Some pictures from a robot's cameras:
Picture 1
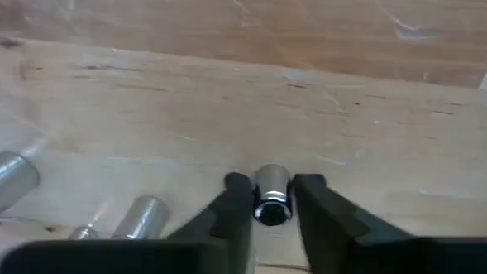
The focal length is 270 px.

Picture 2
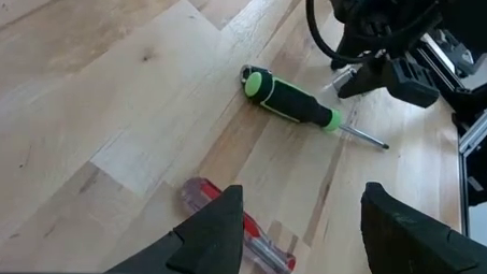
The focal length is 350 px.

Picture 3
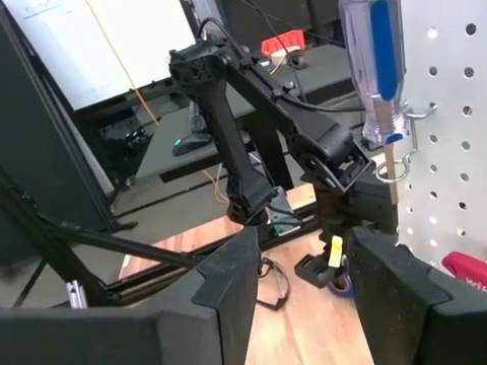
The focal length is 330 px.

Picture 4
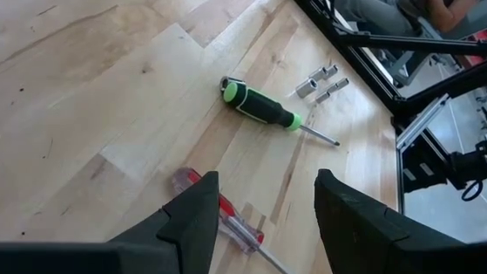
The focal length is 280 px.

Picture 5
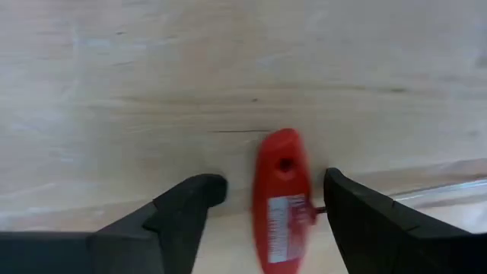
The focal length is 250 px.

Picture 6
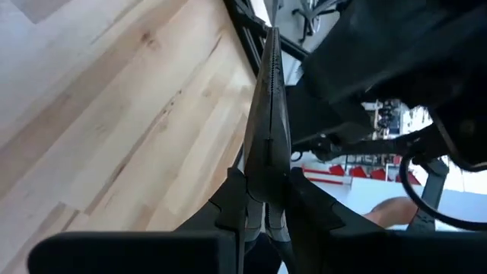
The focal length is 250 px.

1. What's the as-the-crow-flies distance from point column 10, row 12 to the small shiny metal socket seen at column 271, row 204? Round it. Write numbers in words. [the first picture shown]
Ten centimetres.
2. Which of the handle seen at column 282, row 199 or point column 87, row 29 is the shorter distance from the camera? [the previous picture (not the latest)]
Point column 87, row 29.
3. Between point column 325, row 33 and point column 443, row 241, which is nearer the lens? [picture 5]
Point column 443, row 241.
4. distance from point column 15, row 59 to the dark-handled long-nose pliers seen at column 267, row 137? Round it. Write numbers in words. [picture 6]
Twenty-seven centimetres.
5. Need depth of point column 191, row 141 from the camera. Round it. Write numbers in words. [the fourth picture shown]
Twenty-seven centimetres.
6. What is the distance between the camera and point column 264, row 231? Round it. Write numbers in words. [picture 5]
Ten centimetres.
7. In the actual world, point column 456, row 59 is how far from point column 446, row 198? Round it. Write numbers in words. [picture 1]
Six centimetres.
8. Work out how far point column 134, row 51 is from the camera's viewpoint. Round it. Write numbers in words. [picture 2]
Twenty-seven centimetres.
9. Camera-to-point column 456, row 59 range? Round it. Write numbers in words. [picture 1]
Eight centimetres.
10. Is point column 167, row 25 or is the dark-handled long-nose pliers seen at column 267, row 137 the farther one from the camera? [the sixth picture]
Point column 167, row 25.
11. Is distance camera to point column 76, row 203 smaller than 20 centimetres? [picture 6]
No.
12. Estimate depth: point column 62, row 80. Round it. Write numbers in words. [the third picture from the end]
Twenty-two centimetres.
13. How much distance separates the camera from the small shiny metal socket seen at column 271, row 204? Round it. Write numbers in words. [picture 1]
Nine centimetres.
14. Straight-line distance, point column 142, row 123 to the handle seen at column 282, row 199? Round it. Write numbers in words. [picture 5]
Six centimetres.
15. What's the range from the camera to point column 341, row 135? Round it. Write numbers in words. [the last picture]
Sixteen centimetres.
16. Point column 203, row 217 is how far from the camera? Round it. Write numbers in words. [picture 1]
Seven centimetres.
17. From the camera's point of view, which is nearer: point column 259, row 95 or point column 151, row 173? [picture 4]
Point column 151, row 173.
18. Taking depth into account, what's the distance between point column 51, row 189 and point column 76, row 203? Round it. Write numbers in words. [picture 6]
Three centimetres.
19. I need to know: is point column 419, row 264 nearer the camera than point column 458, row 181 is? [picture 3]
Yes.
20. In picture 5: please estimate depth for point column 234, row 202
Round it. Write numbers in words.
Eleven centimetres.
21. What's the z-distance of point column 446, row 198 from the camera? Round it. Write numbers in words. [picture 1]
Ten centimetres.
